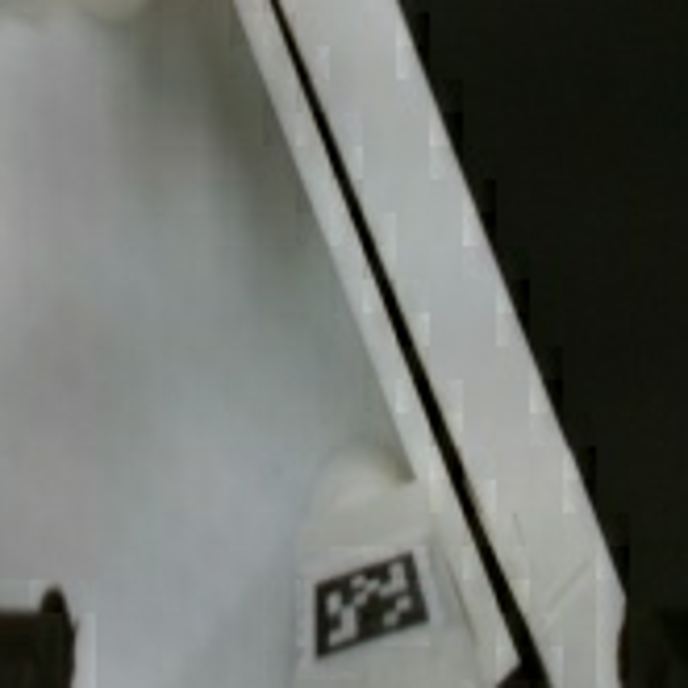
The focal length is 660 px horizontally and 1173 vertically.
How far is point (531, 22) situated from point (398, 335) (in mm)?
56

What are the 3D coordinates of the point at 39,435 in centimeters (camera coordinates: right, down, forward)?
(-7.8, 1.3, 16.5)

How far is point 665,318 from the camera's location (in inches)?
6.59

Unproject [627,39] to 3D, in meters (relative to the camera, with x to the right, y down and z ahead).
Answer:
(0.067, -0.040, 0.159)

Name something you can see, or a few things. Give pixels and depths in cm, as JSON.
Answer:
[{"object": "small tag", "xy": [364, 610], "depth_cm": 12.7}]

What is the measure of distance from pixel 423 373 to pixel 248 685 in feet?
0.236

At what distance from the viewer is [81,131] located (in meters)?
0.155

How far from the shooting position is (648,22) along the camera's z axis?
159 millimetres

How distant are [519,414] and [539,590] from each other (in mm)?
22

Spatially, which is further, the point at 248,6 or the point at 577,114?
the point at 577,114

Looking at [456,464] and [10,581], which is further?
[10,581]

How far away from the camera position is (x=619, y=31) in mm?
159

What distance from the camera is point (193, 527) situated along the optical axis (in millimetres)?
169

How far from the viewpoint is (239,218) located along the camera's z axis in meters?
0.160

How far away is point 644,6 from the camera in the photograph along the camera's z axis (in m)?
0.158

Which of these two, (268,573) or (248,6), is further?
(268,573)

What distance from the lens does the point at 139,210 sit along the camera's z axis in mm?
159

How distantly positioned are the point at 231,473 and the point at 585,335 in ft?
0.297
